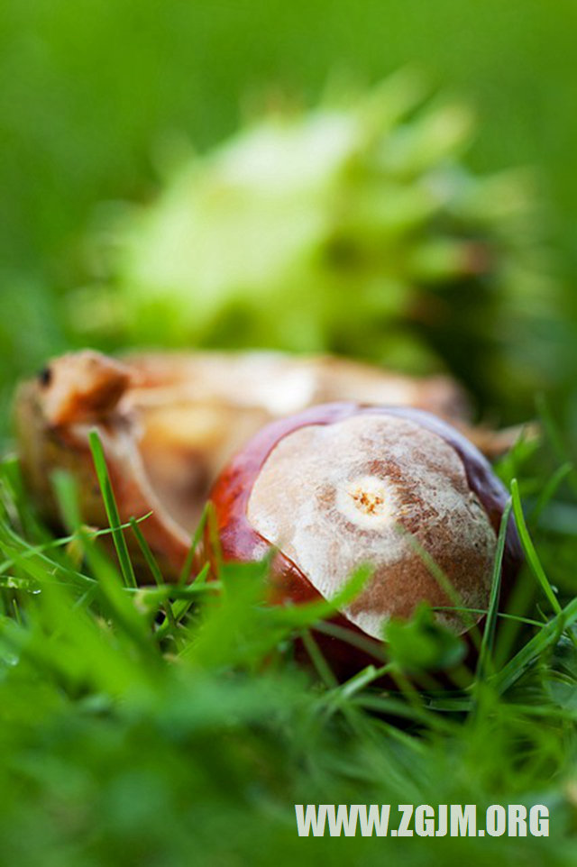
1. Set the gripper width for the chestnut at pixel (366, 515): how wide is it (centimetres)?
2.8 centimetres.
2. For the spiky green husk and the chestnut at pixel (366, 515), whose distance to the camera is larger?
The spiky green husk.
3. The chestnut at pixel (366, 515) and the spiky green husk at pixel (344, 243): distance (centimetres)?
8.8 centimetres.
